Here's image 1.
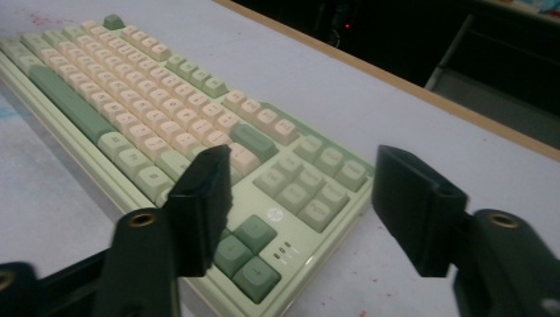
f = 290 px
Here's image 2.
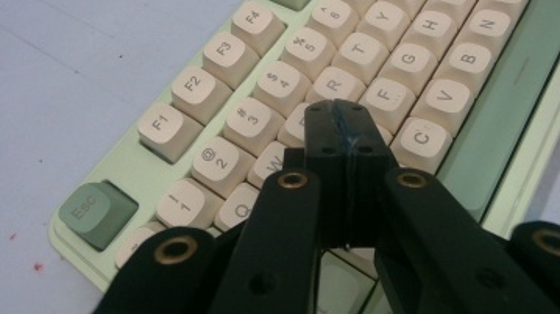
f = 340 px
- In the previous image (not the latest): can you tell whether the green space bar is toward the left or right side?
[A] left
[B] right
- [A]
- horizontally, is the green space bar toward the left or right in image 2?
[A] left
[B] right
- [B]
